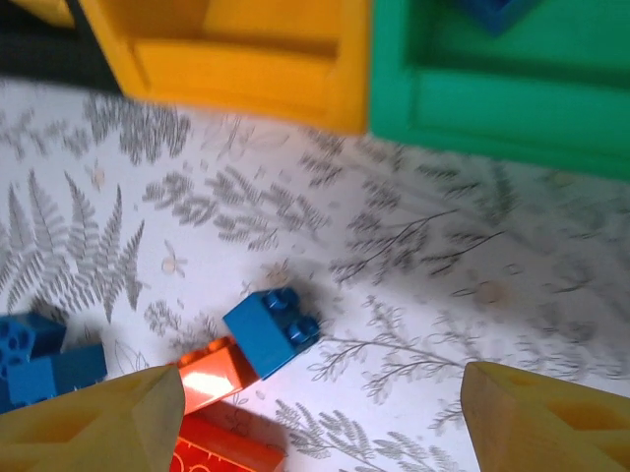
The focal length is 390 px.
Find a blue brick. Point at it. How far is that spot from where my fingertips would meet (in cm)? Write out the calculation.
Where the fingertips would meet: at (322, 382), depth ≈ 9.3 cm
Blue brick: at (268, 324), depth ≈ 15.6 cm
Ahead = object depth − fingertip depth = 15.6 − 9.3 = 6.3 cm
Right of the fingertips ≈ -2.1 cm
Down from the fingertips ≈ 0.1 cm
Distance = √(ahead² + right² + down²) = √(6.3² + (-2.1)² + 0.1²) = 6.6 cm
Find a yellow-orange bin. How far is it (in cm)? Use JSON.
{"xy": [285, 59], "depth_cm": 14.4}
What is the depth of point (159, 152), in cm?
21.5
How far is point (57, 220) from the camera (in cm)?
23.5
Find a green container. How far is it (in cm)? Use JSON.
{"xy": [536, 93], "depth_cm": 11.8}
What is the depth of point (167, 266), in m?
0.209
